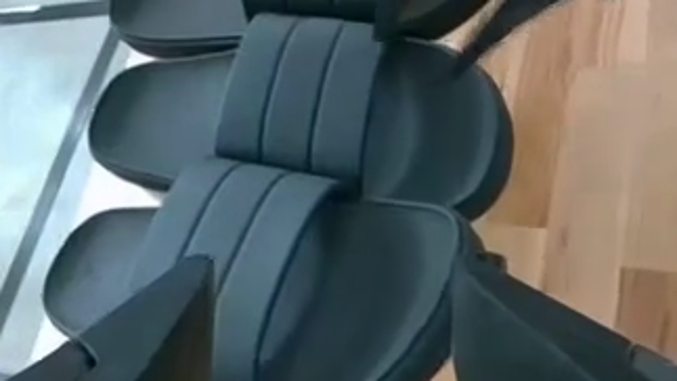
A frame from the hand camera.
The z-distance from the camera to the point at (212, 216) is 27.7 centimeters.
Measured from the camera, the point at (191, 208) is 28.0 centimeters away.
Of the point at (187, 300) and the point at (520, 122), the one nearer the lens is the point at (187, 300).
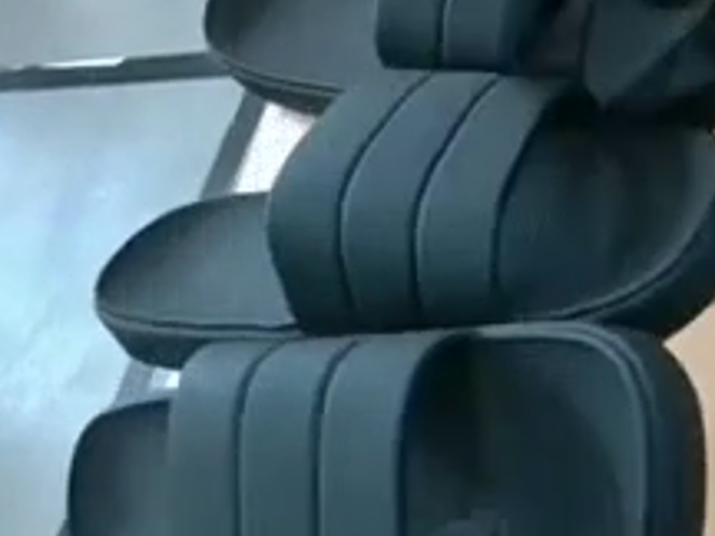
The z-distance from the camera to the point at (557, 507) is 24.3 centimeters.
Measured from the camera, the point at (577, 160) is 30.8 centimeters away.
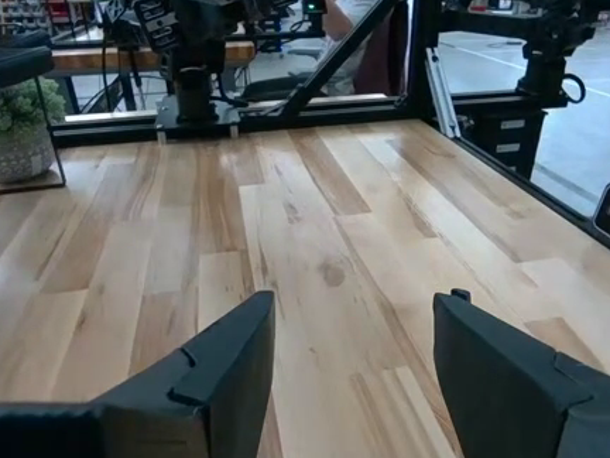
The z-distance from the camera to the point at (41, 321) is 35.3 centimeters.
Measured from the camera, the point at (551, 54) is 78.5 centimeters away.
